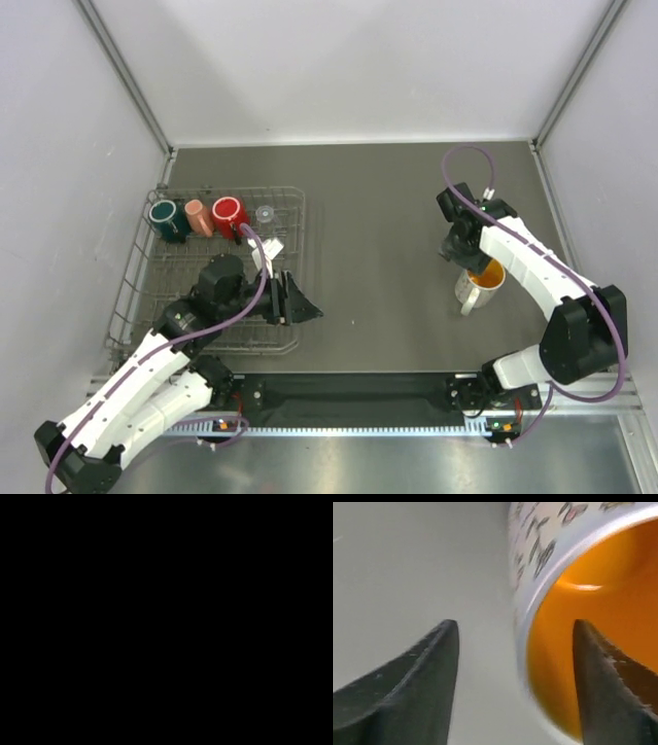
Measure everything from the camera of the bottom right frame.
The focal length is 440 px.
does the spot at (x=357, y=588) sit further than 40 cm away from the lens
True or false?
False.

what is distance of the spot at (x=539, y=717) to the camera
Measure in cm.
13.2

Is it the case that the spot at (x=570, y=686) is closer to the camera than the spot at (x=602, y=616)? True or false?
True.

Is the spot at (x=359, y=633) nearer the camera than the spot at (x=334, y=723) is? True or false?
False.

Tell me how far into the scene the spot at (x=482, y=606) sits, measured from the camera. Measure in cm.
24.8

